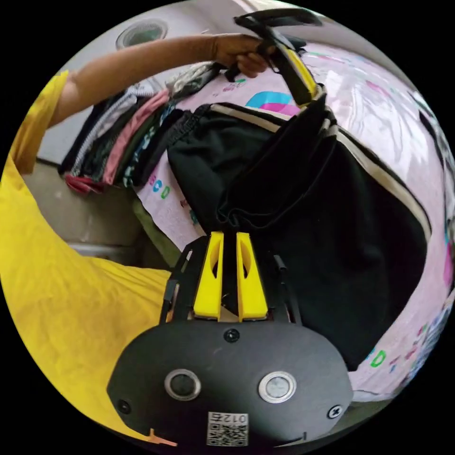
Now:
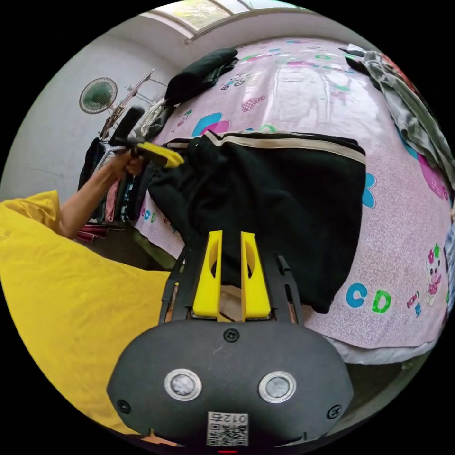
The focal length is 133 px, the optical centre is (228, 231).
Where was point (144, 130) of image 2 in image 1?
[178, 86]
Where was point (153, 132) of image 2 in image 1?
[187, 92]
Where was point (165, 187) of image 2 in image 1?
[193, 158]
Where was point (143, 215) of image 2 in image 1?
[152, 184]
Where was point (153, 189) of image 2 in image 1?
[175, 156]
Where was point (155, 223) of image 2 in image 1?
[167, 201]
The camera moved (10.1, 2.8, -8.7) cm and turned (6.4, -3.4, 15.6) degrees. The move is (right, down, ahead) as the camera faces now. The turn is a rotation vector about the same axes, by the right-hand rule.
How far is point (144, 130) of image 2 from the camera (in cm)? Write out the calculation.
Match in image 1: (178, 86)
Lens distortion: too large to triangulate
Depth by eye ≈ 57.5 cm
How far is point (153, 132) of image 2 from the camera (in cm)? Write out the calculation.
Match in image 1: (187, 92)
Lens distortion: too large to triangulate
Depth by eye ≈ 59.1 cm
